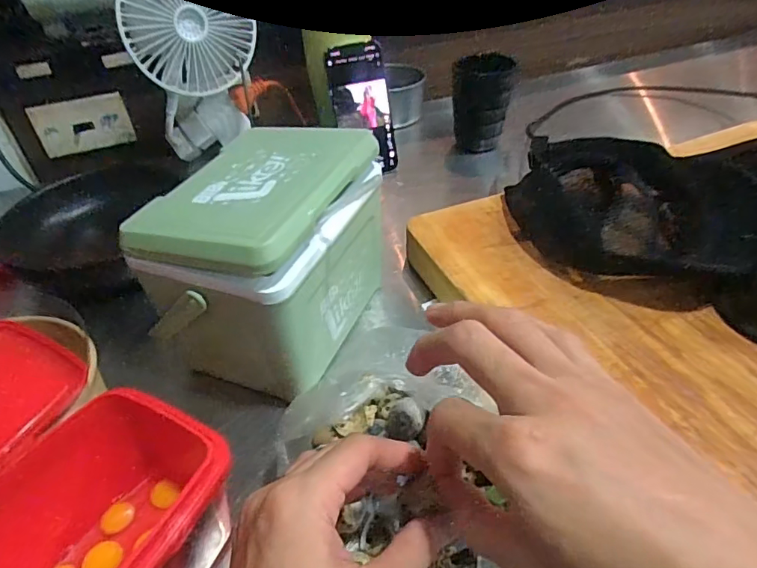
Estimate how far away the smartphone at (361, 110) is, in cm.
62.9
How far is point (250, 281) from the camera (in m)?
0.339
